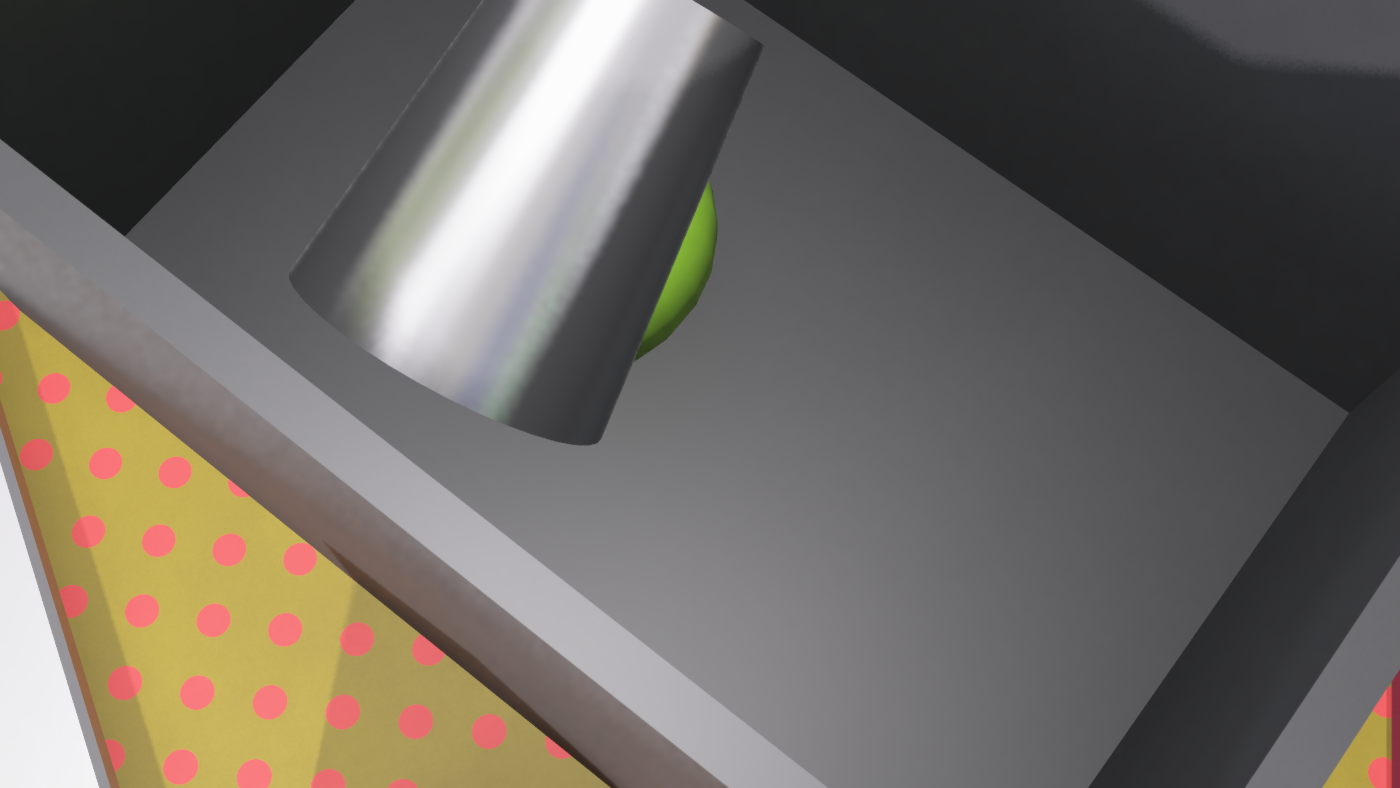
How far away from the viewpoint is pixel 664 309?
0.410 meters

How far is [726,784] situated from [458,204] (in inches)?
4.96

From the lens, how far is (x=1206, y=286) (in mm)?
449

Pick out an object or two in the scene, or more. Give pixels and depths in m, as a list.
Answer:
- cup (533,205): 0.326 m

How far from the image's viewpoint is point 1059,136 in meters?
0.439

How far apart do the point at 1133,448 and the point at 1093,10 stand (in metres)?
0.119

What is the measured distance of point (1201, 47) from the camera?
37.3 centimetres

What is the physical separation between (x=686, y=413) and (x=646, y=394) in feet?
0.038

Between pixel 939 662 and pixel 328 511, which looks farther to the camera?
pixel 939 662

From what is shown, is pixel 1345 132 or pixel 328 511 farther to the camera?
pixel 1345 132

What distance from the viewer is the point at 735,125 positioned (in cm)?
47.8

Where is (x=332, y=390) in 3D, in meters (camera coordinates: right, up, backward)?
(-0.095, 0.001, -0.452)

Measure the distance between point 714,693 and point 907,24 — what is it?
174 mm

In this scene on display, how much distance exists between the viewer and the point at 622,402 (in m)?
0.452

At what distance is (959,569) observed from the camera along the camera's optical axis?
17.26 inches

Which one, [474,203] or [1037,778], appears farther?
[1037,778]

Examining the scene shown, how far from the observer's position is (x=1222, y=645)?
37.7 centimetres

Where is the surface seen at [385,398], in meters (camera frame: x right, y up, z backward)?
(-0.081, -0.001, -0.452)
